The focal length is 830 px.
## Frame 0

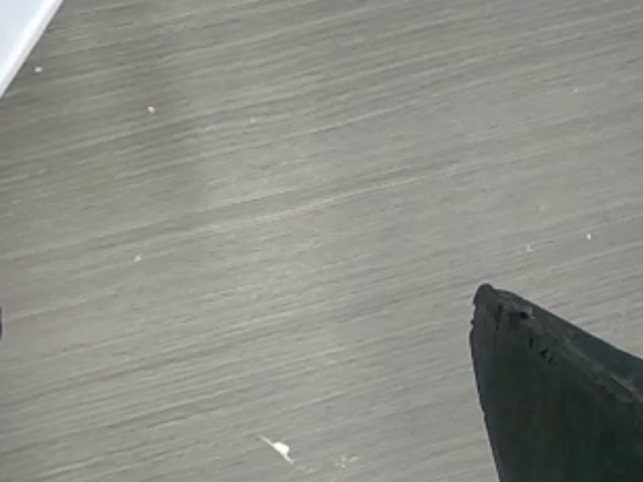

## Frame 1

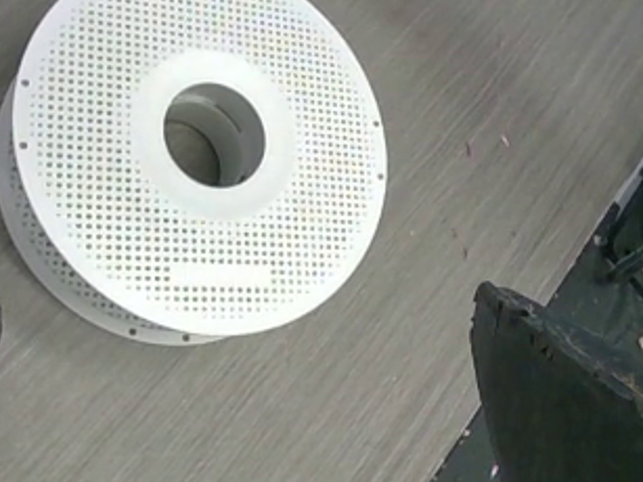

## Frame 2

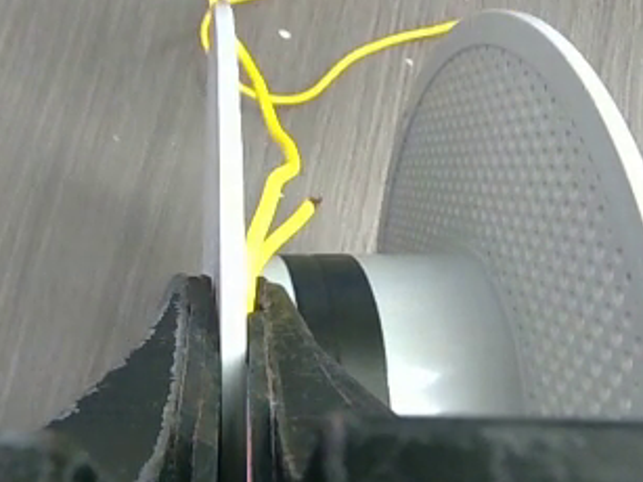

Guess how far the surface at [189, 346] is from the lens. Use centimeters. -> 10.7 centimetres
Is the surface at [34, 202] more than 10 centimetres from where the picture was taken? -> yep
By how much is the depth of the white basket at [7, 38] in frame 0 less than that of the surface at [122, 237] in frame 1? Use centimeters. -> 14.1 centimetres
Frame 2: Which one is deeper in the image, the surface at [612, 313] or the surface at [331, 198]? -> the surface at [331, 198]
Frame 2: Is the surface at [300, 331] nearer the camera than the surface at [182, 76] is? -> yep
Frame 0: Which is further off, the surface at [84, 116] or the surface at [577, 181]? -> the surface at [577, 181]
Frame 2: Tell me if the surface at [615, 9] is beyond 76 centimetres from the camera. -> nope
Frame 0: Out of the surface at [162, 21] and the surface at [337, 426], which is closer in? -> the surface at [162, 21]
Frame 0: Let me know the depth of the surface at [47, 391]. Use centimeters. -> 40.3 centimetres
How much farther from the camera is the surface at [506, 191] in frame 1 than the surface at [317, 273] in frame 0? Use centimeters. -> 15.9 centimetres
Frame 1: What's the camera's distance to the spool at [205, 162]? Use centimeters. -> 47.2 centimetres
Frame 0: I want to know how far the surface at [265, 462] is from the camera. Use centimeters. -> 43.7 centimetres
